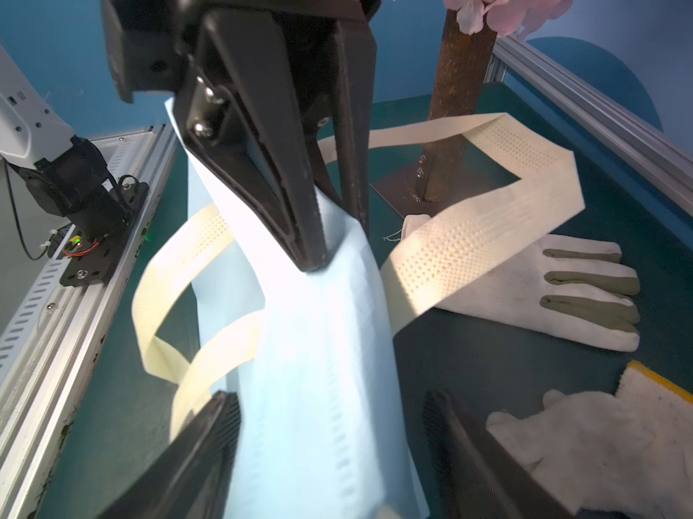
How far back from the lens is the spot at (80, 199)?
36.8 centimeters.
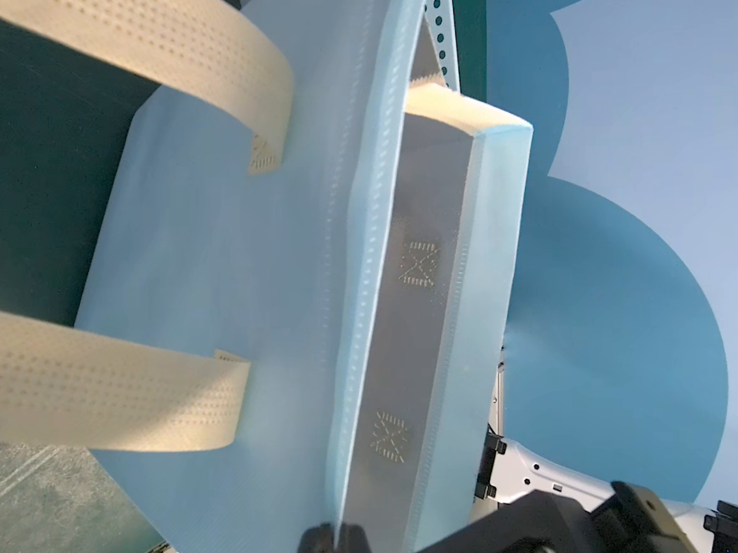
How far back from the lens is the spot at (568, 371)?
75.2 centimeters.
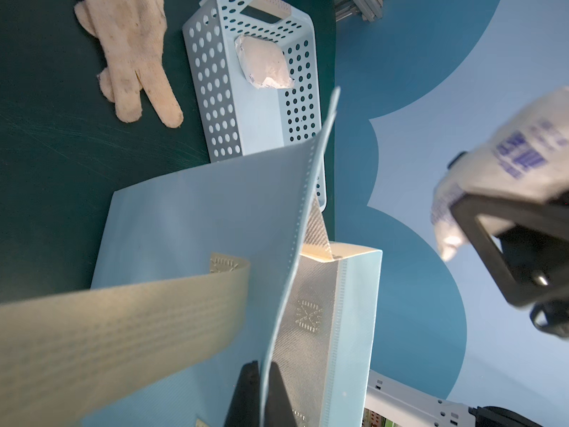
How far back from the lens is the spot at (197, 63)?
30.7 centimeters.
